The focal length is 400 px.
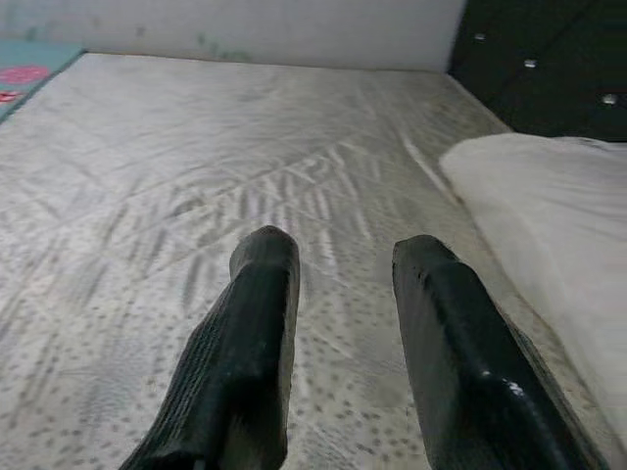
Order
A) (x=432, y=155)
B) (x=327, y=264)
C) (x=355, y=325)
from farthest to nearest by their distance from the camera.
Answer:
1. (x=432, y=155)
2. (x=327, y=264)
3. (x=355, y=325)

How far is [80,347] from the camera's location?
449 mm

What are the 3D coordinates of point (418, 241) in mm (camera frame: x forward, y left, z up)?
(98, -26, -3)

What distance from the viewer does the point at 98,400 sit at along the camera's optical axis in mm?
406

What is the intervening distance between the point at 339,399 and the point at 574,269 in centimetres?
32.3

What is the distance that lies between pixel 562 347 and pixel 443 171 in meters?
0.403

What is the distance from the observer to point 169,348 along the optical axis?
459mm

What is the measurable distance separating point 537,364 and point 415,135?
967 mm

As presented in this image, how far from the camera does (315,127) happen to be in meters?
0.953

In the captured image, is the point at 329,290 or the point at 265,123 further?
the point at 265,123

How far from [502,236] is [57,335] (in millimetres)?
621

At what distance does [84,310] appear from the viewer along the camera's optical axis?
487mm

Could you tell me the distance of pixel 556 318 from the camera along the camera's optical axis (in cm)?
50.0

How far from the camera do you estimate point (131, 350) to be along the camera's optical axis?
45.3 cm

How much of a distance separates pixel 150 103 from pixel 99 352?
2.312ft

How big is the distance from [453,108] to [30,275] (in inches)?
41.42

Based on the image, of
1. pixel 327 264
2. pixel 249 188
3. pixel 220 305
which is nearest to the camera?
pixel 220 305

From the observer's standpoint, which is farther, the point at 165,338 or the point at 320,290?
the point at 320,290

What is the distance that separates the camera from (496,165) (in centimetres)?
68.1

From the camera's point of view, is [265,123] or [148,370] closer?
[148,370]

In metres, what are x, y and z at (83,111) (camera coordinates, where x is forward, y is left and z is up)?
(0.907, 0.521, 0.270)

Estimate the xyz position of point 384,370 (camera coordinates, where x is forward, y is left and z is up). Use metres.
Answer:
(0.465, -0.082, -0.162)

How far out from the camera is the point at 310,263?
59.2 centimetres
